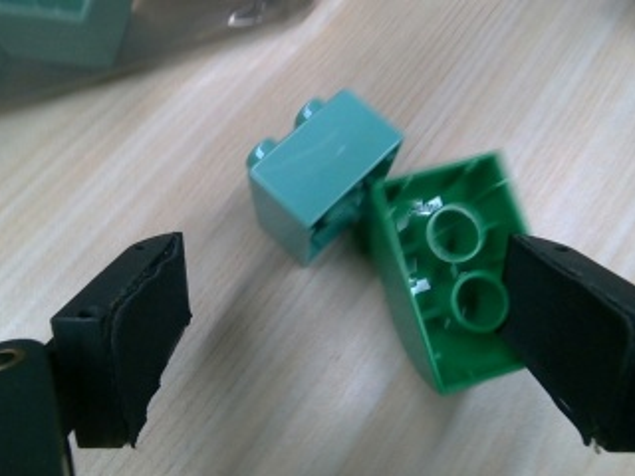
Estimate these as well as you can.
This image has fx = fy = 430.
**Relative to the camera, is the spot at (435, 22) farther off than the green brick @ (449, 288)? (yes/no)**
Yes

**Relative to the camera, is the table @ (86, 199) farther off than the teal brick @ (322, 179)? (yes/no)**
Yes

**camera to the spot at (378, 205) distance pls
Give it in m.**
0.100 metres

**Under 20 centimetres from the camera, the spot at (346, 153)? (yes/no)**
Yes

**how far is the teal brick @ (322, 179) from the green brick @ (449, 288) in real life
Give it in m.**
0.039 metres

